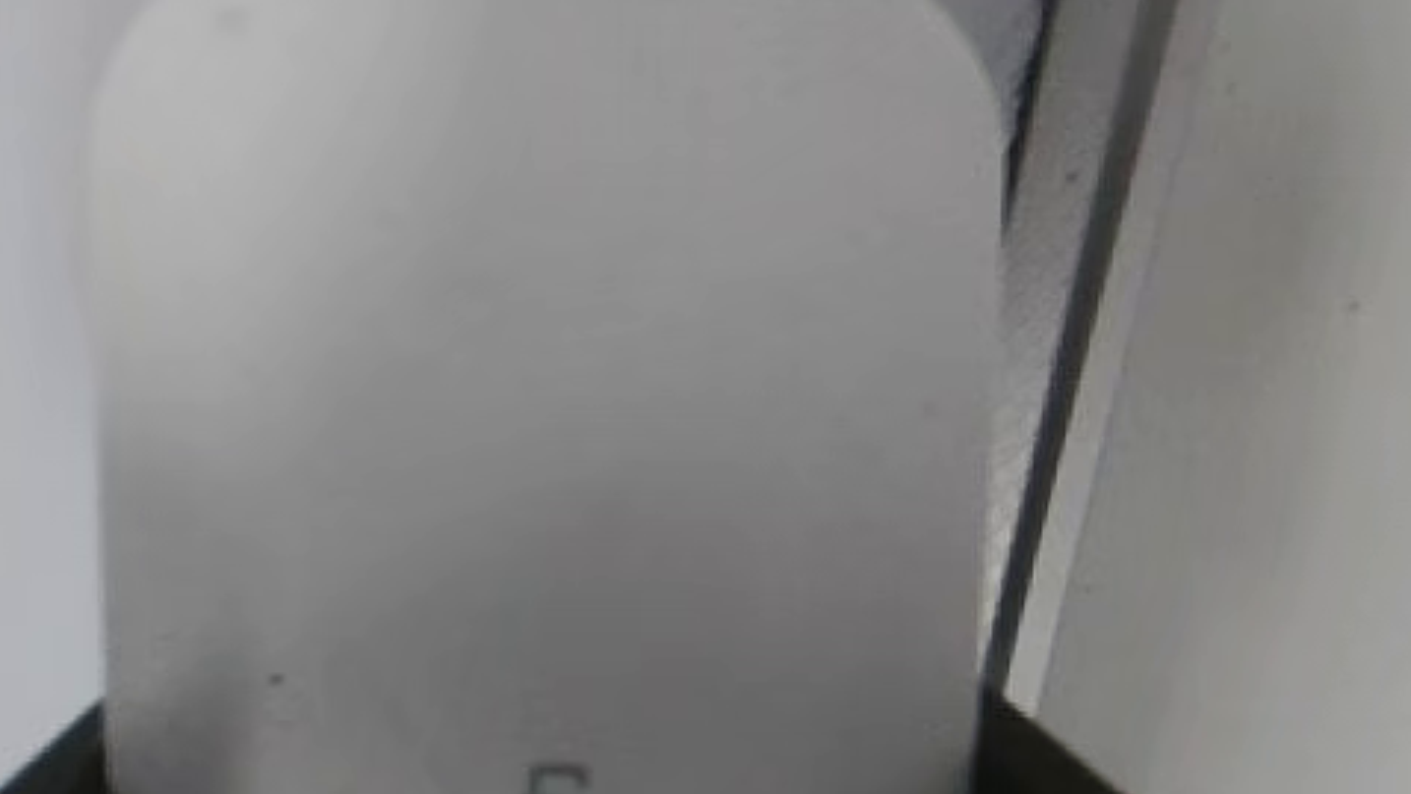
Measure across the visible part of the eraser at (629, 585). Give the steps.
Physical span ~ 6.2 cm
Edge pixels: (107, 585), (978, 585)
Span in the image = 978 - 107 = 871 px
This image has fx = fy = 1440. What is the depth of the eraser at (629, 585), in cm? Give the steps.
Depth = focal length * physical span / span in the image = 1440 * 6.2 / 871 = 10.3 cm
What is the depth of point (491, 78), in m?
0.098
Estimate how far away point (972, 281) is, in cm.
10.0
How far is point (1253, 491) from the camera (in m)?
0.185
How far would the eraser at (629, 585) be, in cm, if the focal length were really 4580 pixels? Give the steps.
Depth = focal length * physical span / span in the image = 4580 * 6.2 / 871 = 32.6 cm
